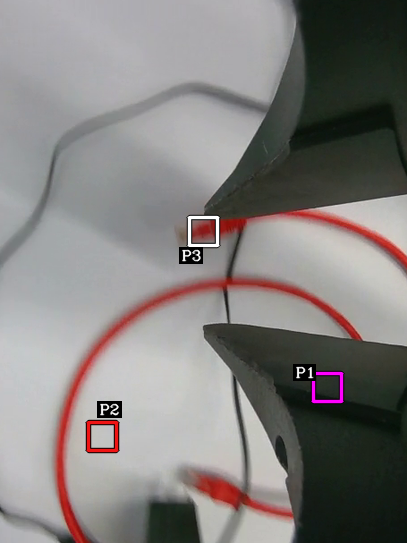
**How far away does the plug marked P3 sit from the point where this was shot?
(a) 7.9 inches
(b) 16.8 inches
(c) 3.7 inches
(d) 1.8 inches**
a

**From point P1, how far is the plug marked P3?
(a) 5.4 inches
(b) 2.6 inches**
a

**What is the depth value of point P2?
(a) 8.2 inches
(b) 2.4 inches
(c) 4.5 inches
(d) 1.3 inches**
a

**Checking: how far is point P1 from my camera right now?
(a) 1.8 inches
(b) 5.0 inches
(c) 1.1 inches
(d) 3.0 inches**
d

